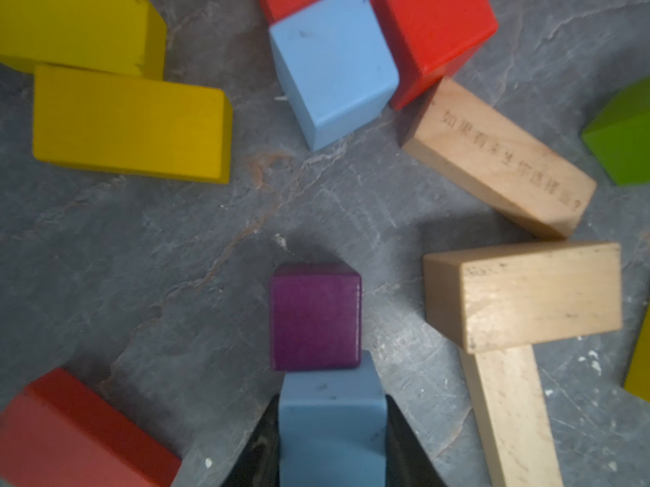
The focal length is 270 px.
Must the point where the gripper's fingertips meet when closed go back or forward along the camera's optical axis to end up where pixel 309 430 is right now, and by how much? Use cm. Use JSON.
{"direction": "back", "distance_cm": 1.9}

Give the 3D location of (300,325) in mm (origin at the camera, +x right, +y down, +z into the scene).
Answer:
(-8, 24, 85)

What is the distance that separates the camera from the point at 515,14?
0.11 m

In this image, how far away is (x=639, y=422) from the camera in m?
0.13

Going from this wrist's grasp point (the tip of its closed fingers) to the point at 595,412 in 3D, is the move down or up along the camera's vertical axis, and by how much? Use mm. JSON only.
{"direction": "down", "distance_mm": 26}

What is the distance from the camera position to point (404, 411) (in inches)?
4.74

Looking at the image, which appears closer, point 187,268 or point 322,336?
point 322,336

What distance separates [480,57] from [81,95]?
0.490 feet

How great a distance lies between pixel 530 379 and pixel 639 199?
3.79 inches

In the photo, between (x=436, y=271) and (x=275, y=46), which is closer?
(x=275, y=46)

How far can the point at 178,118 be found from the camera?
93 millimetres

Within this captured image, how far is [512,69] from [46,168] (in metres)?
0.19

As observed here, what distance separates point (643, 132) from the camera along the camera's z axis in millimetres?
99

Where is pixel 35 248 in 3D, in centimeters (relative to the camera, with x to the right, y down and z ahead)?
(-10.9, 0.2, 10.5)

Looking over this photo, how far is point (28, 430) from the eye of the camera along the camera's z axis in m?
0.09

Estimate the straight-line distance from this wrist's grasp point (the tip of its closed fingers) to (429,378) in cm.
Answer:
5.1

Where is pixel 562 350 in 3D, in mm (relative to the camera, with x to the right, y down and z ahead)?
(112, 47, 125)

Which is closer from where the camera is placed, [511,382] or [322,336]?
[322,336]

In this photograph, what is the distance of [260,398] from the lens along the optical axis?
0.12 metres

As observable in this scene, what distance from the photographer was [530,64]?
0.12m

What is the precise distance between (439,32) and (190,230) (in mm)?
108

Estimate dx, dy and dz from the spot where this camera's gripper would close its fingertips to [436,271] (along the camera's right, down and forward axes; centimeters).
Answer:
(4.1, -4.1, 0.8)

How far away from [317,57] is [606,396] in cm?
19.1

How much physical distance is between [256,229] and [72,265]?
7.1 cm

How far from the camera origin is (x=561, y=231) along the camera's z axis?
0.11 meters
